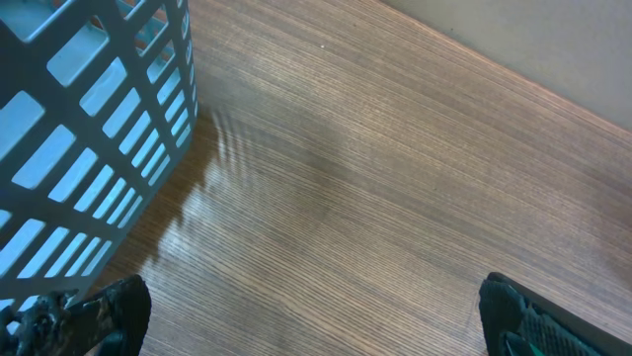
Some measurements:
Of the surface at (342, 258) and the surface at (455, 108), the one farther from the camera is the surface at (455, 108).
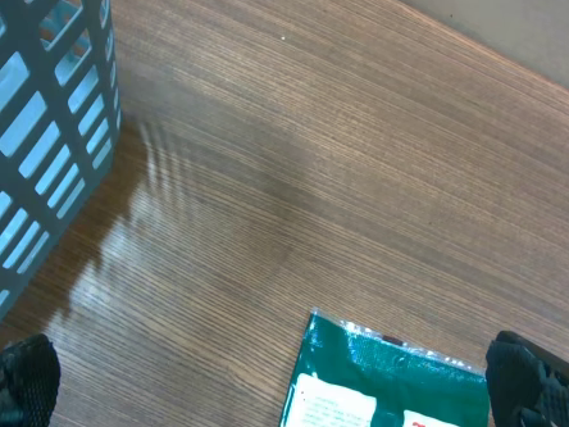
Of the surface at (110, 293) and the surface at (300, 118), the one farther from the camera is the surface at (300, 118).
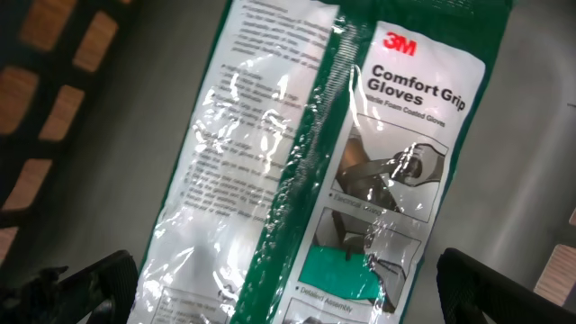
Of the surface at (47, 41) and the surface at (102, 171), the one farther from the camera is the surface at (102, 171).
